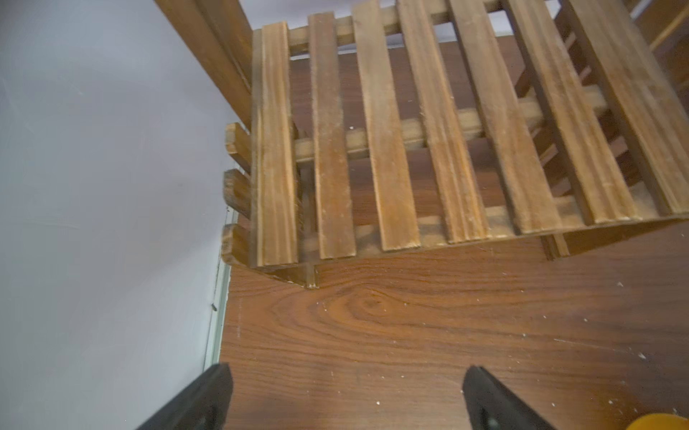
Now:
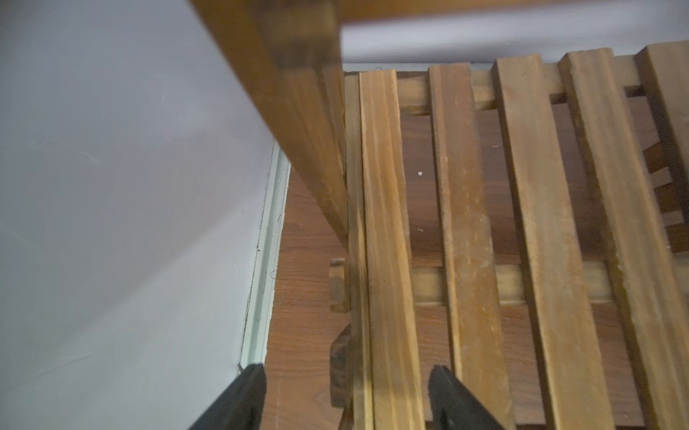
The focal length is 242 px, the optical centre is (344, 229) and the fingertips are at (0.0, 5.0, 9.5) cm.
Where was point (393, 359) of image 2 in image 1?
[276, 188]
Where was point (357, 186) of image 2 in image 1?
[258, 93]
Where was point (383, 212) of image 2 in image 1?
[274, 105]
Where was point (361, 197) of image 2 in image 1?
[260, 99]
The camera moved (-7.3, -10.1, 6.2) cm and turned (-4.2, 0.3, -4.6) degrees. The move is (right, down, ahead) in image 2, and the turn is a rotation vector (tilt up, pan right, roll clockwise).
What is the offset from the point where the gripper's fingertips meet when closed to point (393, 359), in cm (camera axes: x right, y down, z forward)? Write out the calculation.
Match in image 1: (276, 188)
Lens distortion: small
Without the rotation = (276, 188) rotated by (4.2, -0.3, 4.6) degrees = (278, 164)
Disparity in y = 164 - 359 = -195 px
Pixels from centre = 164 - 229 = -65 px
Depth = (focal length * move down - pixels from centre * move ahead) / disparity = (242 * (-10.1) - (-65) * 6.2) / (-195) = (-2444.2 - (-403)) / (-195) = -2041.2 / (-195) = 10.5 cm
Right of the camera ≈ 2.1 cm
Down from the camera ≈ 5.2 cm
Offset = (right, down, depth) - fingertips = (2.1, 5.2, 10.5) - (0.0, 5.0, 9.5) = (2.1, 0.2, 1.0) cm
Would closing now pinch that exact spot? maybe
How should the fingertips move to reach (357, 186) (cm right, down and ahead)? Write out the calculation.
Match in image 1: (258, 93)
Lens distortion: small, but non-square pixels can throw off triangulation
Estimated depth ≈ 12.3 cm
Right of the camera = (x - centre x) * depth / focal length = (357 - 344) * 12.3 / 242 = 0.7 cm
Down from the camera = (y - centre y) * depth / focal length = (186 - 229) * 12.3 / 242 = -2.2 cm
Offset = (right, down, depth) - fingertips = (0.7, -2.2, 12.3) - (0.0, 5.0, 9.5) = (0.7, -7.2, 2.8) cm
Would closing now pinch that exact spot? no
